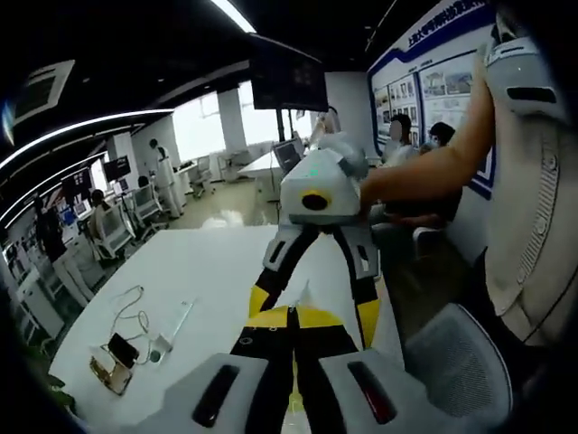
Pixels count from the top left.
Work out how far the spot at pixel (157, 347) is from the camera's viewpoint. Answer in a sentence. From the lens, the spot at pixel (157, 347) is about 33.0 centimeters away.
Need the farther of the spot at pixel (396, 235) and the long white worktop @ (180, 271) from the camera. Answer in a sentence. Of the spot at pixel (396, 235) and the long white worktop @ (180, 271), the one with the larger depth is the spot at pixel (396, 235).
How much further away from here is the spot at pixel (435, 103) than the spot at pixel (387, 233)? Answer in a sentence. The depth offset of the spot at pixel (435, 103) relative to the spot at pixel (387, 233) is 33.3 centimeters.
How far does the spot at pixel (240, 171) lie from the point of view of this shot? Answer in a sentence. The distance from the camera to the spot at pixel (240, 171) comes out to 226.8 centimeters.
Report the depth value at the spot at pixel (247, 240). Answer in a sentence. From the viewpoint of this photo, the spot at pixel (247, 240) is 79.8 centimeters away.
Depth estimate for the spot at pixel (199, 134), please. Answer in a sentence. The range from the camera to the spot at pixel (199, 134) is 459.4 centimeters.
